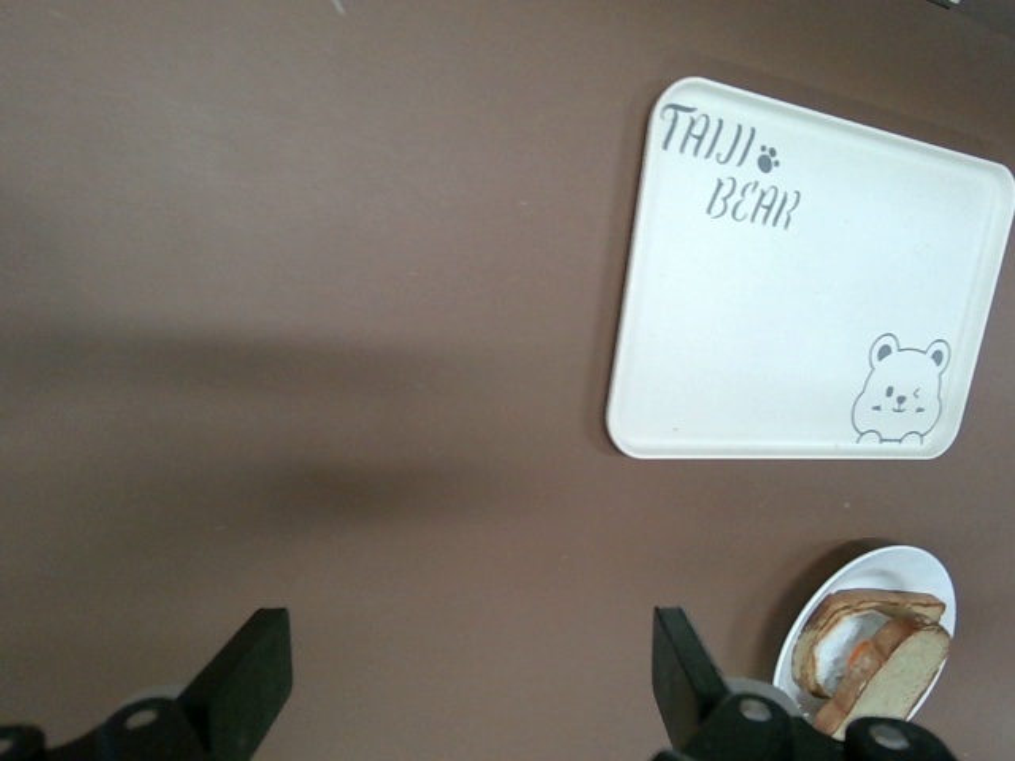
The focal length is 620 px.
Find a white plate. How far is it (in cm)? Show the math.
Position in the image: (819, 252)
Opposite edges: (789, 456), (838, 118)
Size in the image = √((838 − 789)² + (456 − 118)²) = 342 px
Actual size ≈ 26.8 cm
Distance = focal length × actual size ÷ size in the image = 620 × 26.8 ÷ 342 = 48.6 cm
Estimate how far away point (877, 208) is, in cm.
49.2
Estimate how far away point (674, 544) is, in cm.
49.2
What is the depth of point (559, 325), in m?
0.416
